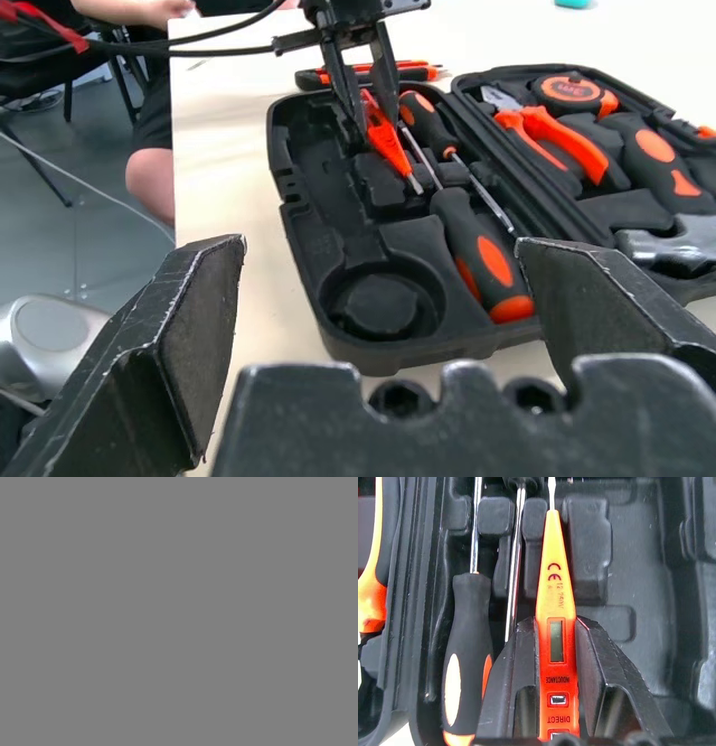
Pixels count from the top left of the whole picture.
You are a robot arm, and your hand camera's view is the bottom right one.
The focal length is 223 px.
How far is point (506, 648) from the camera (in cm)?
7.4
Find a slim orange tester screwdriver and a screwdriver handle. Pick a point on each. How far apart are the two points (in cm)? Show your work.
Slim orange tester screwdriver: pixel (555, 588), depth ≈ 9.2 cm
Screwdriver handle: pixel (467, 645), depth ≈ 10.4 cm
Gap in the image plane ≈ 4.7 cm
Depth gap = 10.4 - 9.2 = 1.2 cm
Total distance = sqrt(gap in the image plane^2 + depth gap^2) = sqrt(4.7^2 + 1.2^2) = 4.9 cm
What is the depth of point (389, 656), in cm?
10.7
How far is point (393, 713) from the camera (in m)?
0.103
